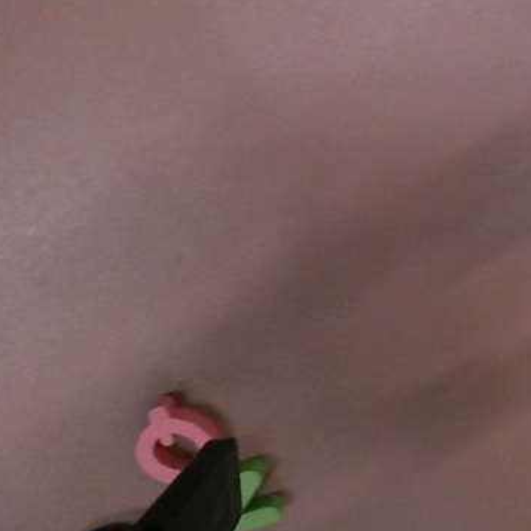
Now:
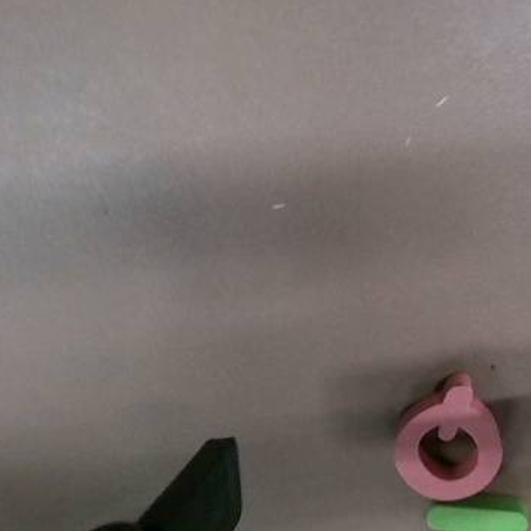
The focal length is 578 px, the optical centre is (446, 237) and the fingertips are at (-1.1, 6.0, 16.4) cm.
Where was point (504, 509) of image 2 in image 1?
[246, 469]
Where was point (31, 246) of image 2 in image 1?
out of view
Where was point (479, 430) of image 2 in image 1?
[195, 433]
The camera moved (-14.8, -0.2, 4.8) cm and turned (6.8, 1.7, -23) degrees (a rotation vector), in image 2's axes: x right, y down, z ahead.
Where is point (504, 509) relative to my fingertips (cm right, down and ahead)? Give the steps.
Same point in image 1: (246, 469)
Lens distortion: small
Without the rotation = (246, 469) rotated by (-6.8, -1.7, 23) degrees = (123, 446)
Parallax in x = 123 − 504 = -381 px
Pixels from centre = 123 − 446 = -323 px
Depth = (focal length × move right − pixels from centre × move ahead) / parallax = (578 × (-14.8) − (-323) × 4.8) / (-381) = (-8554.4 − (-1550.4)) / (-381) = -7004 / (-381) = 18.4 cm
Right of the camera = (x − centre x) × depth / focal length = (504 − 446) × 18.4 / 578 = 1.8 cm
Down from the camera = (y − centre y) × depth / focal length = (509 − 237) × 18.4 / 578 = 8.7 cm
From the fingertips = (right, down, depth) − fingertips = (1.8, 8.7, 18.4) − (-1.1, 6.0, 16.4) = (2.9, 2.7, 2.0) cm
Is that point where the fingertips would close? no
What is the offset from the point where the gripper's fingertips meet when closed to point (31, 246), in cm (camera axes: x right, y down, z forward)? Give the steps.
Same point in image 1: out of view, so can't triangulate
Depth ≈ 17.0 cm
Right of the camera ≈ -12.4 cm
Down from the camera ≈ 0.3 cm
From the fingertips = (right, down, depth) − fingertips = (-12.4, 0.3, 17.0) − (-1.1, 6.0, 16.4) = (-11.3, -5.7, 0.6) cm
Is that point where the fingertips would close? no
